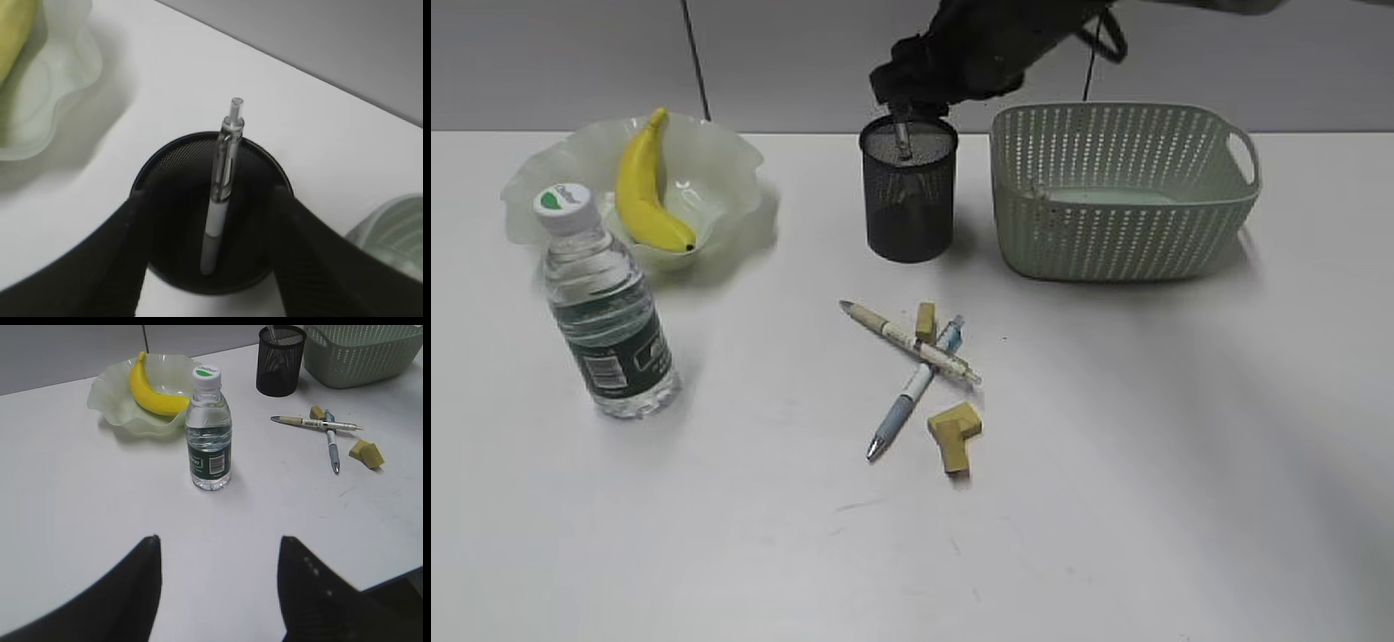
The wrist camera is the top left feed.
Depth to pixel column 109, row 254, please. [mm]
78 millimetres.
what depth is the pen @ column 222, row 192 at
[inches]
6.2 inches.
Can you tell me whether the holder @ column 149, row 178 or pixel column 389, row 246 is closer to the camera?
The holder @ column 149, row 178.
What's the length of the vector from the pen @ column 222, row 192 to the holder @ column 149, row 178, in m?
0.045 metres.
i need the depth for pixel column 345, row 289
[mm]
63 millimetres.
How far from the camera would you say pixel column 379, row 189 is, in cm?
26.3 centimetres.
